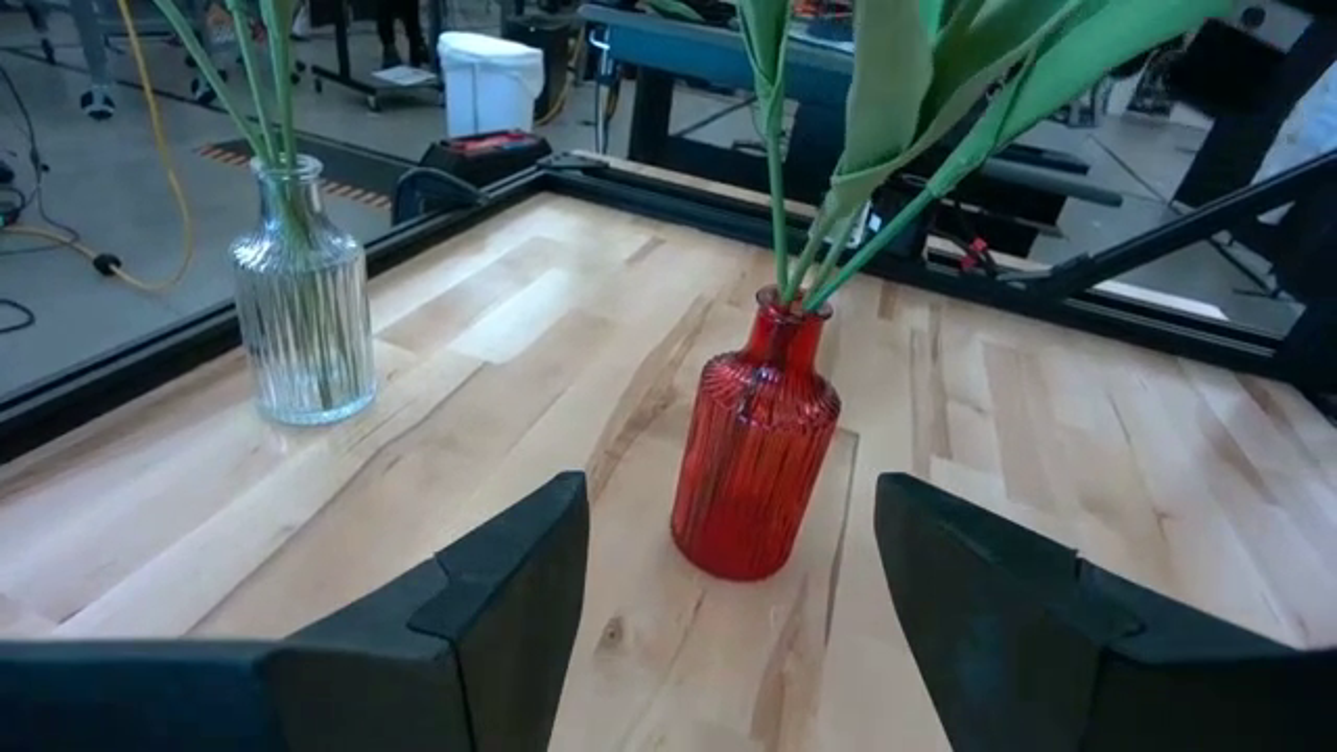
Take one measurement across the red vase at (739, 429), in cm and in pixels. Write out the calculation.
Actual size ≈ 5.6 cm
Edge pixels: (692, 418), (826, 452)
Size in the image = √((826 − 692)² + (452 − 418)²) = 138 px
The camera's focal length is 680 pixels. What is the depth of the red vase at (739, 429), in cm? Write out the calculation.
Distance = focal length × actual size / size in the image = 680 × 5.6 / 138 = 27.6 cm
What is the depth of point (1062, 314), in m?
0.619
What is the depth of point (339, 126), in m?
3.641
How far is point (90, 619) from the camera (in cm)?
24.0
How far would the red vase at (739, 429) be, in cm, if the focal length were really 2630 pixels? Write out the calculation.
Distance = focal length × actual size / size in the image = 2630 × 5.6 / 138 = 106.7 cm
